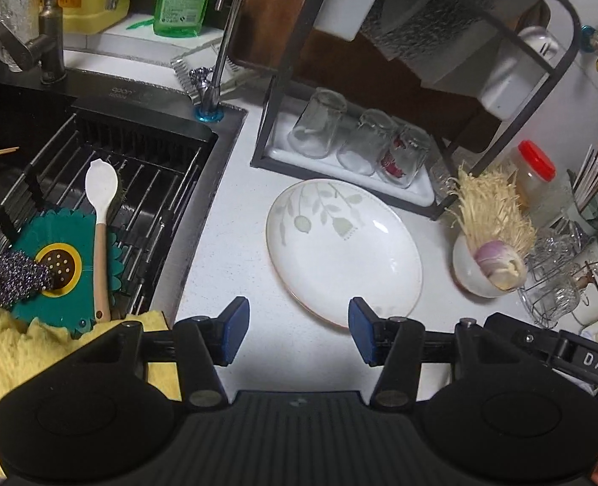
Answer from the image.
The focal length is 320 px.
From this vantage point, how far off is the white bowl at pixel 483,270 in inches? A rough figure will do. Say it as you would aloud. Thirteen inches.
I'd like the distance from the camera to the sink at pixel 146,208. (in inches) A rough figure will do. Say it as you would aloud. Sixteen inches.
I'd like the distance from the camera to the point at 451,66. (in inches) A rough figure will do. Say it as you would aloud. Eleven inches.
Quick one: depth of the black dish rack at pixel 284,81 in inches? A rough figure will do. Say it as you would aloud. Eleven inches.
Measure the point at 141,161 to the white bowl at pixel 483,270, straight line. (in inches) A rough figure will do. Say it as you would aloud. Nineteen inches.
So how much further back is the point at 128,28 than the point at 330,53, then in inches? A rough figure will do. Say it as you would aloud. Three inches.
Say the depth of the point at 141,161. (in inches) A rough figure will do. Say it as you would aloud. Seventeen inches.
